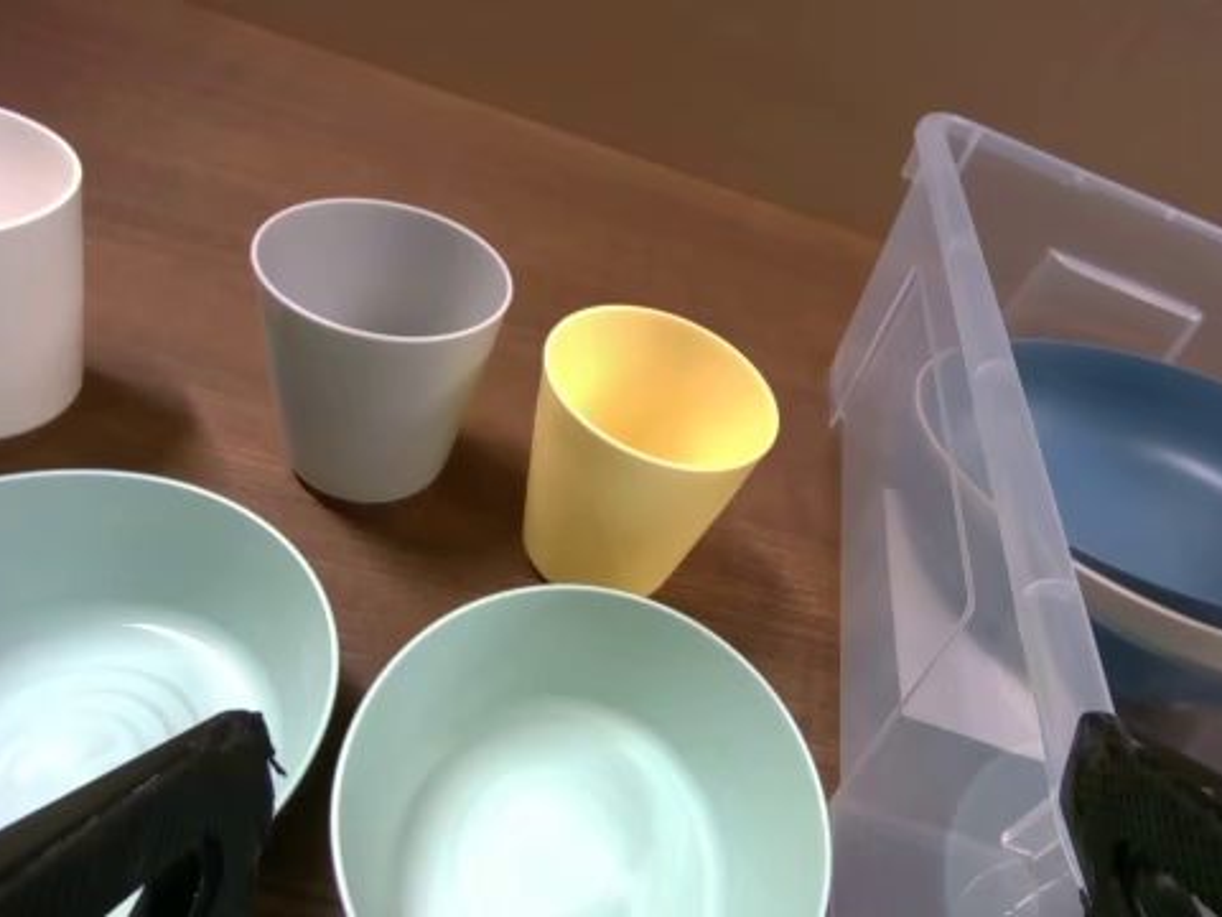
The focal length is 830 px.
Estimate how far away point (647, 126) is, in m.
0.57
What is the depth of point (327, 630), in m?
0.21
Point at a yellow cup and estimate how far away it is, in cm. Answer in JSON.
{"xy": [658, 411], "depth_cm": 30.0}
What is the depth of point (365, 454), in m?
0.27
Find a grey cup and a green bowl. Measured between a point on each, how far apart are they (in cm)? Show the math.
Grey cup: pixel (385, 289), depth ≈ 29.4 cm
Green bowl: pixel (579, 778), depth ≈ 24.3 cm
Offset in the image plane ≈ 17.2 cm
Depth offset = 29.4 - 24.3 = 5.1 cm
Total distance = √(offset in the image plane² + depth offset²) = √(17.2² + 5.1²) = 17.9 cm
